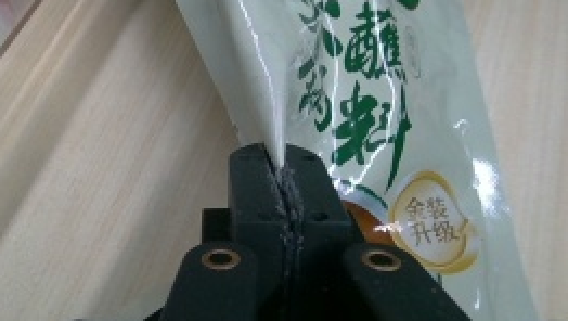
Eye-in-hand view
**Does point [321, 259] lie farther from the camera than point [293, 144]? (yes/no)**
No.

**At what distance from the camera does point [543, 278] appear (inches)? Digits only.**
5.9

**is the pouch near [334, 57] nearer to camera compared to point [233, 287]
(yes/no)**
No.

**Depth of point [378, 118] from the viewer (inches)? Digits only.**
4.7

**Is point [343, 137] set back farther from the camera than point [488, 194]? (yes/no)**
No.

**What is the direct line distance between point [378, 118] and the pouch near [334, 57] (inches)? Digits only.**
0.7

